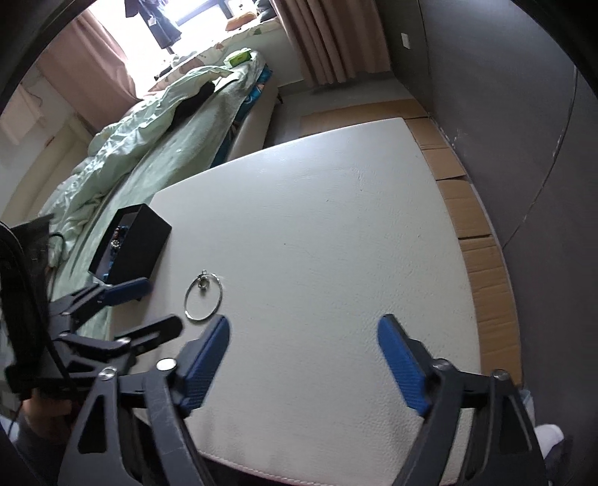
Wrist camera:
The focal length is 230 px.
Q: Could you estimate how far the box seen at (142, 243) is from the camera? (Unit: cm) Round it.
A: 24 cm
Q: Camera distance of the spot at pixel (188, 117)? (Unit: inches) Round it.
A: 24 in
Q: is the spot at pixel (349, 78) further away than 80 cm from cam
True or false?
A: true
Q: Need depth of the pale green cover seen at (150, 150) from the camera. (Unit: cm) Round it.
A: 56 cm
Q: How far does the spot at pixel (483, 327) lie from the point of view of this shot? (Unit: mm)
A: 436 mm
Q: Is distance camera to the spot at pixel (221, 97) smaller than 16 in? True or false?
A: false
